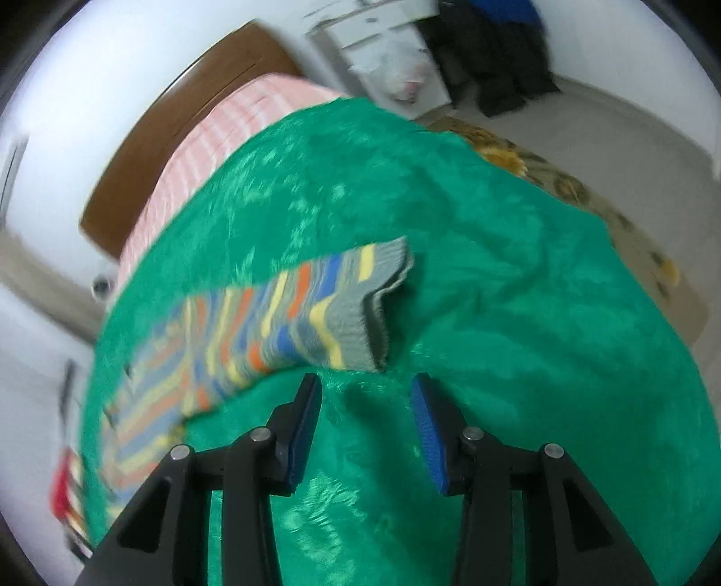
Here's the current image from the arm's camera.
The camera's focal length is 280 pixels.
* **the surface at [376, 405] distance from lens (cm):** 13.4
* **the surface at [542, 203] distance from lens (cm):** 18.5
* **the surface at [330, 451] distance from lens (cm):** 13.1
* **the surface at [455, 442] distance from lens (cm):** 7.1
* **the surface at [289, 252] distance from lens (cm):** 22.8
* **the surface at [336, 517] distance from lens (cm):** 11.2
